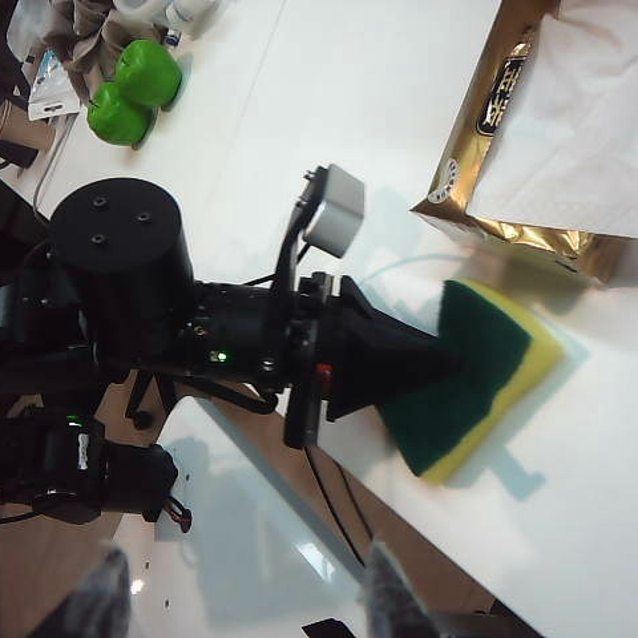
pointing at the tissue pack seen at column 566, row 120: required horizontal and vertical move Jog 121 millimeters right and 14 millimeters up.
Please tell me the depth of the tissue pack seen at column 566, row 120 as seen from the camera. It's roughly 275 millimeters from the lens.
